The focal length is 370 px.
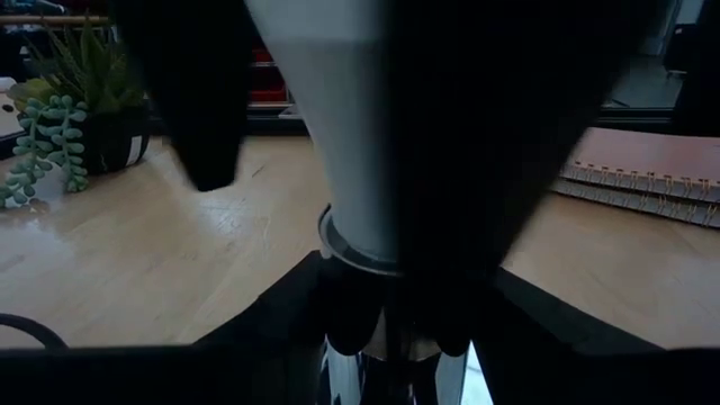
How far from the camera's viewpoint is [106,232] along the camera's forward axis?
0.784 ft

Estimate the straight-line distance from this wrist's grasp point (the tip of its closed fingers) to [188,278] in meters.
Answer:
0.14

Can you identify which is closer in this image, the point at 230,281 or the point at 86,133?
the point at 230,281

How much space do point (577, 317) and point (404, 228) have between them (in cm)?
3.6

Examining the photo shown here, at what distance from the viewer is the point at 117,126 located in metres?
0.32

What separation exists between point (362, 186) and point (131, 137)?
0.35 meters

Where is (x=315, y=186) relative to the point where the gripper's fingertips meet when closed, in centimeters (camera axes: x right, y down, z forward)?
(-4.9, -3.5, 18.6)

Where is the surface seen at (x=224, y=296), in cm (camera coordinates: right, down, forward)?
(-6.9, 4.5, 18.1)

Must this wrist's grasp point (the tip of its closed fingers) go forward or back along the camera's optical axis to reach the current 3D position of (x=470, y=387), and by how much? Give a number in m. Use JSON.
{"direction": "forward", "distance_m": 0.028}

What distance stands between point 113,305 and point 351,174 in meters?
0.17

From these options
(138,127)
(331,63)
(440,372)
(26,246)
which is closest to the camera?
(331,63)

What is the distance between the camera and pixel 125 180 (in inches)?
12.49

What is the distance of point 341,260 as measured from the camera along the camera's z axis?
0.265ft

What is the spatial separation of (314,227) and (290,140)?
0.638 ft

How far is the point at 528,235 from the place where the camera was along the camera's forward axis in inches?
8.99

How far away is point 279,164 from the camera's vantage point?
338 millimetres

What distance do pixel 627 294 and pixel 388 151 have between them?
0.18 meters

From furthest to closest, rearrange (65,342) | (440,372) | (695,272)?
(695,272), (65,342), (440,372)

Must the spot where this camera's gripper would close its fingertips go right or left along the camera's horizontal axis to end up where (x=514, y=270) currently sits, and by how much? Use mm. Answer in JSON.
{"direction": "right", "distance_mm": 73}

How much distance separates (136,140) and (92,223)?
0.12 m

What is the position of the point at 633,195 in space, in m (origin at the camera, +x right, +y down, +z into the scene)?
(0.181, -0.007, 0.241)

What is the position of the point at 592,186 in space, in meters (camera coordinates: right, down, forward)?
(0.160, -0.014, 0.253)

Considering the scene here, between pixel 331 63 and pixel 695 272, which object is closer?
pixel 331 63

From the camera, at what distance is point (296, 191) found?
285 millimetres

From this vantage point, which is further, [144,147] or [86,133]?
[144,147]

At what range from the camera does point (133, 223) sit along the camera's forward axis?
24.9 centimetres

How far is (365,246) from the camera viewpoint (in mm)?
78
